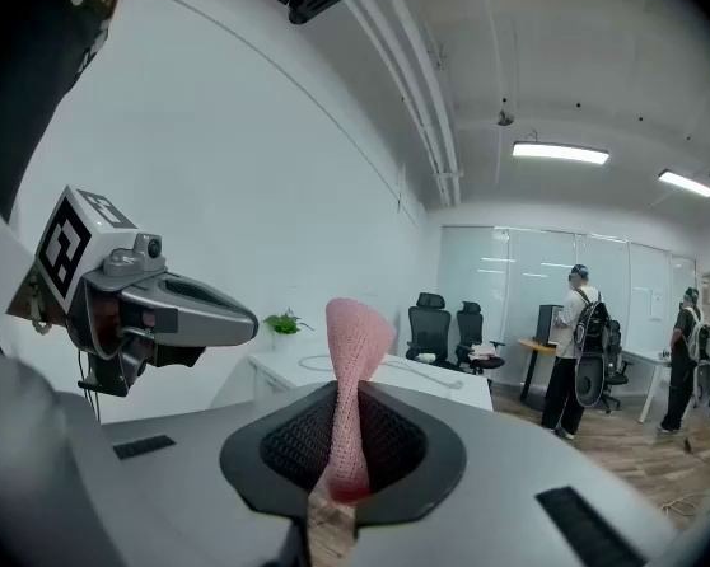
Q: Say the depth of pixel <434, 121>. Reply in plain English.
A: Roughly 150.9 centimetres from the viewpoint.
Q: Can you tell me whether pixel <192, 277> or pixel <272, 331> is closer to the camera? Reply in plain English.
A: Pixel <192, 277> is nearer.
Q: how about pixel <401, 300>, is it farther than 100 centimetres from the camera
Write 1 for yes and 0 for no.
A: 1
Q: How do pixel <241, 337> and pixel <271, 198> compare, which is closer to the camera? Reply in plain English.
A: That would be pixel <241, 337>.
